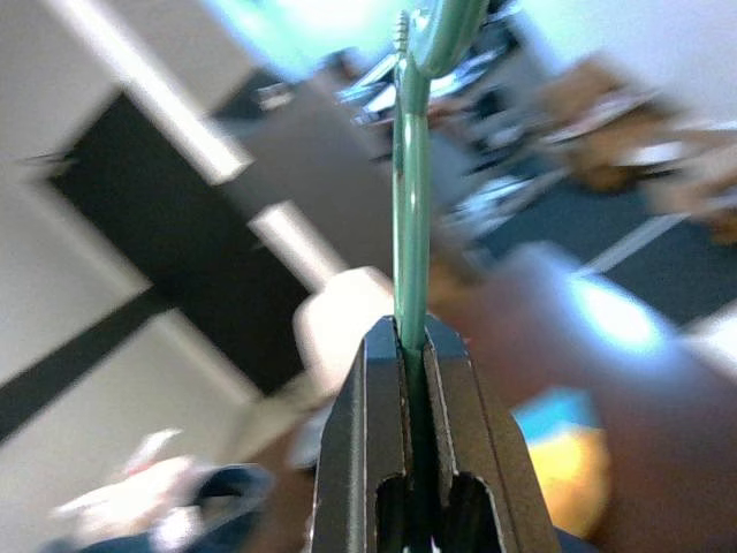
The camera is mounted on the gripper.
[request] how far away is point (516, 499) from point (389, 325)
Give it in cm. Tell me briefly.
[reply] Looks like 4cm.
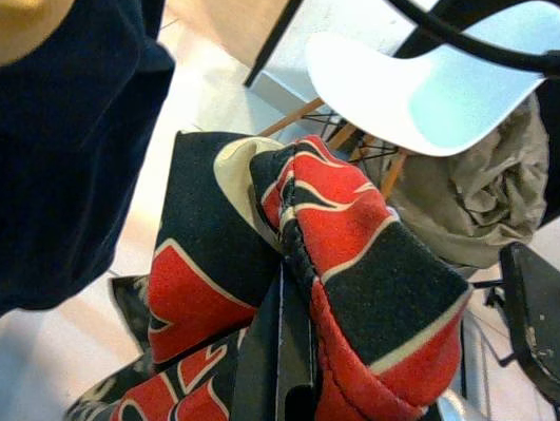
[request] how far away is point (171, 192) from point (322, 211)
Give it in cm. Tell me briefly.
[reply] Looks like 6cm.
